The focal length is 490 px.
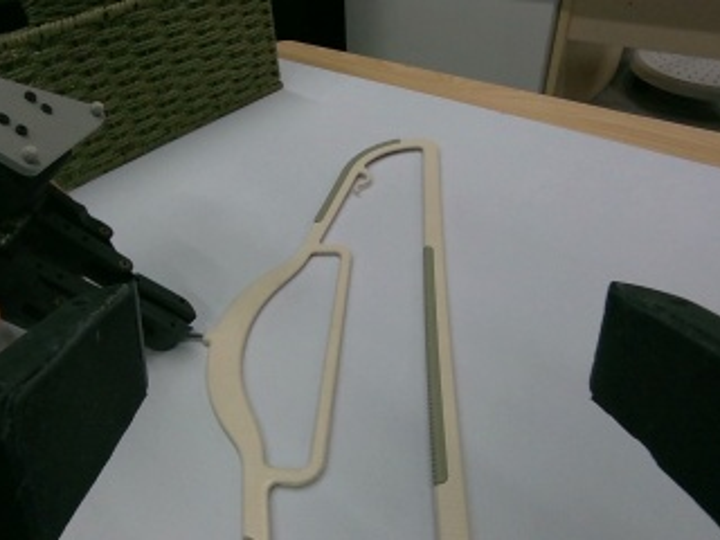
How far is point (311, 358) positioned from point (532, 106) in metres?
0.364

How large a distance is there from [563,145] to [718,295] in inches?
6.58

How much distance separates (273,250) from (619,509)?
0.224 metres

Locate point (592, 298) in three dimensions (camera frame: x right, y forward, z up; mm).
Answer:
(124, 272, -15)

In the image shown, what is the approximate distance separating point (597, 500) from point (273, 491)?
127mm

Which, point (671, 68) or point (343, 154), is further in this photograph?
point (671, 68)

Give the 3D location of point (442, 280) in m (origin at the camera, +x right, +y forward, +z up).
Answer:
(0.046, 0.286, -0.006)

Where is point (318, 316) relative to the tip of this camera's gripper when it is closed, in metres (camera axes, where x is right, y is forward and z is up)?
(-0.024, 0.160, -0.019)

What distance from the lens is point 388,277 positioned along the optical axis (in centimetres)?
29.3

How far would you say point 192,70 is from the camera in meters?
0.431

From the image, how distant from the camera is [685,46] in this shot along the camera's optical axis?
121.5cm

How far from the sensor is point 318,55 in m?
0.627

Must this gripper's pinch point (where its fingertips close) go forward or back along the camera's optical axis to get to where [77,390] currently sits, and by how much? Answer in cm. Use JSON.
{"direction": "back", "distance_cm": 4.8}

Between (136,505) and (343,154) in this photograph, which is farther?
(343,154)

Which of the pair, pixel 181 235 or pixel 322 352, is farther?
pixel 181 235

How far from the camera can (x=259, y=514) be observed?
0.193 m

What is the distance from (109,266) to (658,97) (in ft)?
6.352

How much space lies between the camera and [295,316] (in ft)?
0.897

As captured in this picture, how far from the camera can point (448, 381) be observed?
23.5 centimetres

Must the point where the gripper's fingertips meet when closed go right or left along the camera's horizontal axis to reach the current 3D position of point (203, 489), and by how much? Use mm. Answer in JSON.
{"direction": "left", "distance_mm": 67}

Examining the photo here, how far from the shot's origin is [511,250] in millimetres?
303

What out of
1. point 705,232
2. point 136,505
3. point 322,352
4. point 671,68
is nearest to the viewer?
point 136,505

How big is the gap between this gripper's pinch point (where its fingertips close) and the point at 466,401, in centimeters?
13.7

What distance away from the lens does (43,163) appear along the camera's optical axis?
0.619 ft

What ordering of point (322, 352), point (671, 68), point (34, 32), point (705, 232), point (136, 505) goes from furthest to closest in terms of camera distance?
1. point (671, 68)
2. point (34, 32)
3. point (705, 232)
4. point (322, 352)
5. point (136, 505)

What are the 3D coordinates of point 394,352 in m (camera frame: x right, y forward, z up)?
(0.017, 0.252, -0.042)

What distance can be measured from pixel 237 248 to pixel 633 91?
186.7 centimetres
